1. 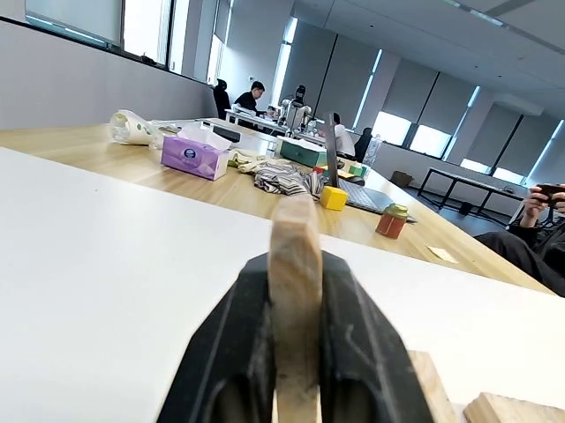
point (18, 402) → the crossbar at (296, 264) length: 18 cm
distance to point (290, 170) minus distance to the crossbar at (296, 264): 65 cm
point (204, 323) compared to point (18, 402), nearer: point (204, 323)
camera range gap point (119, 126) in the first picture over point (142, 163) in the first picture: 10 cm
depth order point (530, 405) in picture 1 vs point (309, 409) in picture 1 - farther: point (530, 405) in picture 1
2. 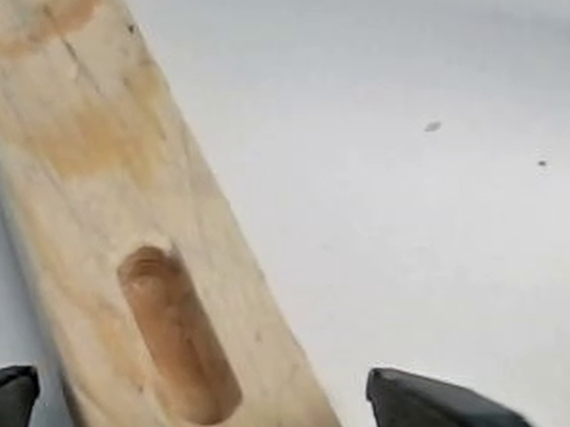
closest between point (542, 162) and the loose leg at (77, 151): the loose leg at (77, 151)
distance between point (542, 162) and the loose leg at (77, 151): 11 cm
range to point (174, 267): 10 cm
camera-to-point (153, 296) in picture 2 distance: 10 cm
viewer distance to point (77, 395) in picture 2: 9 cm
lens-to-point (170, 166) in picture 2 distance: 11 cm
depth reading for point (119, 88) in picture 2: 12 cm
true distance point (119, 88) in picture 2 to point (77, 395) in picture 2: 7 cm
